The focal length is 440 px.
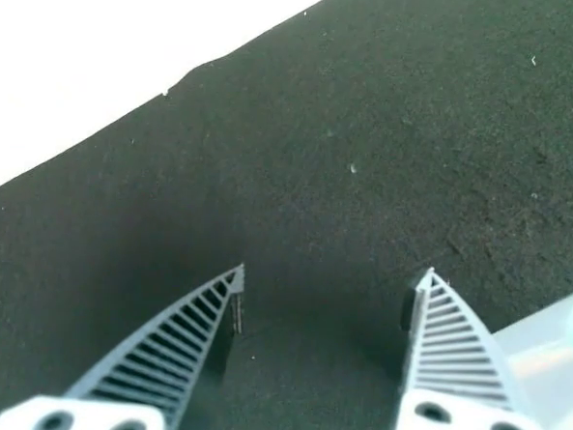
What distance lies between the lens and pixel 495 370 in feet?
0.29

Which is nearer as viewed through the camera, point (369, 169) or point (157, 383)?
point (157, 383)

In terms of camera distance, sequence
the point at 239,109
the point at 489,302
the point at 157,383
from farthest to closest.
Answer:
the point at 239,109 → the point at 489,302 → the point at 157,383

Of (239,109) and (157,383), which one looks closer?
(157,383)

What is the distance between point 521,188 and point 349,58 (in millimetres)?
189

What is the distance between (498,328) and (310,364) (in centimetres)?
14.0

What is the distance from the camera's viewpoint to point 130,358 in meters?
0.09

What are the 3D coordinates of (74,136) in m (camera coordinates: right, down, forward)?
(-0.264, -0.098, 0.544)

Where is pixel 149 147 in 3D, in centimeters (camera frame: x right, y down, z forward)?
(-14.7, -7.2, 46.6)

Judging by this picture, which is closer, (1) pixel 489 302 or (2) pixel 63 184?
(1) pixel 489 302

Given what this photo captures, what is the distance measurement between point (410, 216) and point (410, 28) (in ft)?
0.58

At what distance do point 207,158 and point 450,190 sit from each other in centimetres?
22.9

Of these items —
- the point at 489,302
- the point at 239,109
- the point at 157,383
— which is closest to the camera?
the point at 157,383

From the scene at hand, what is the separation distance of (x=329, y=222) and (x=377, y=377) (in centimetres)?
12.7

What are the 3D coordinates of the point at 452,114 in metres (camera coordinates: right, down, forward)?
(0.139, -0.084, 0.369)

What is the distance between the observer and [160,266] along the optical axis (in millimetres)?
423

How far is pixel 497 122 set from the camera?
356 millimetres

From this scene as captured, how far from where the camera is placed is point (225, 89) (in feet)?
1.48

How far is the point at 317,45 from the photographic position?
0.43 m

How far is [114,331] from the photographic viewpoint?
0.42 metres

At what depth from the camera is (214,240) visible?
41.0cm

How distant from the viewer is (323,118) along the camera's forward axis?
40.5 cm

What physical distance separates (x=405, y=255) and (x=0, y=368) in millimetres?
429
